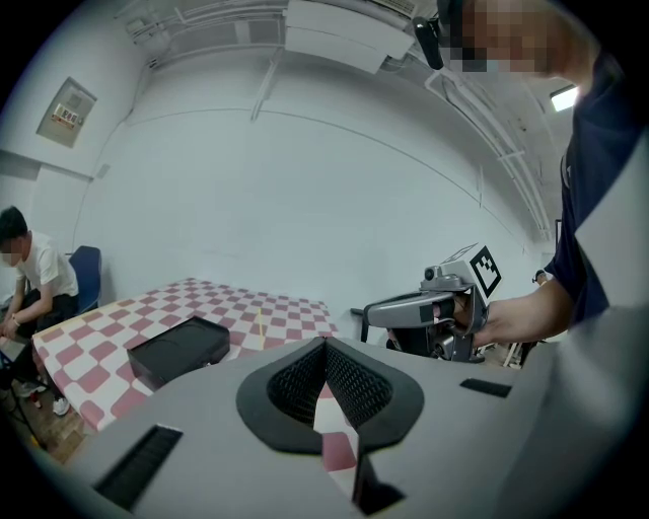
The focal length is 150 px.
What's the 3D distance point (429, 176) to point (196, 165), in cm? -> 199.3cm.
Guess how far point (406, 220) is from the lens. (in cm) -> 116.1cm.
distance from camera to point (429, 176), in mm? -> 1179mm.
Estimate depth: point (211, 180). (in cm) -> 88.5cm.
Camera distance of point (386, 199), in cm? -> 111.3cm.
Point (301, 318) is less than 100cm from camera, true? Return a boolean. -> True
